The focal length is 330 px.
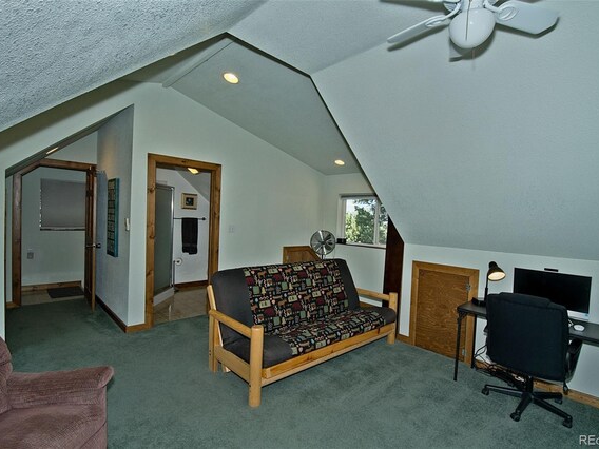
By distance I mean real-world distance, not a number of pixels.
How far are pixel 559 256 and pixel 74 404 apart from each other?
3.83m

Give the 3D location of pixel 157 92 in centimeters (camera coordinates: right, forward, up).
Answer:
(-171, 409, 160)

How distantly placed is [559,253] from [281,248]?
3.65 metres

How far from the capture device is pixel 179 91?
4.25 meters

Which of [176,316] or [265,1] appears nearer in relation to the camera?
[265,1]

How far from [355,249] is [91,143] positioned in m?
4.55

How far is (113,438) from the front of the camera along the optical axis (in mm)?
2165

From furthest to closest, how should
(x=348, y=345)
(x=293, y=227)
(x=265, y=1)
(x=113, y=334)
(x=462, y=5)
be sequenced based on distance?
1. (x=293, y=227)
2. (x=113, y=334)
3. (x=348, y=345)
4. (x=265, y=1)
5. (x=462, y=5)

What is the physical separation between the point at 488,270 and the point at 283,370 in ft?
7.35

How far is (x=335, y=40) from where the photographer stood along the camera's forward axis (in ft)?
7.77

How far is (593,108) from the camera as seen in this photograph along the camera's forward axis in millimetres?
1895

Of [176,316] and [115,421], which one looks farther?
[176,316]

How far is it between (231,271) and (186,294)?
10.1ft

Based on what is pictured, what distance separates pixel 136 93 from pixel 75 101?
31.1 inches

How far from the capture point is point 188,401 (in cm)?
262

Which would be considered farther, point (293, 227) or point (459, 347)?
point (293, 227)

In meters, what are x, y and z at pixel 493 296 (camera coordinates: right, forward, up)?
(1.50, 2.54, -0.56)

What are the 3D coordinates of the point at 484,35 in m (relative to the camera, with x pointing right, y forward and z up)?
(0.82, 1.45, 0.84)

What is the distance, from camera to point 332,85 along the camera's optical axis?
9.30 feet

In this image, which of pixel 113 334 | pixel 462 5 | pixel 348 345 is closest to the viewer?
pixel 462 5

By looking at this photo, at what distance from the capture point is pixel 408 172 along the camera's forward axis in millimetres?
3111

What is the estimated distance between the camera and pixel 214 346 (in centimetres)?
307

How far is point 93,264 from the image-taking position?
474 centimetres
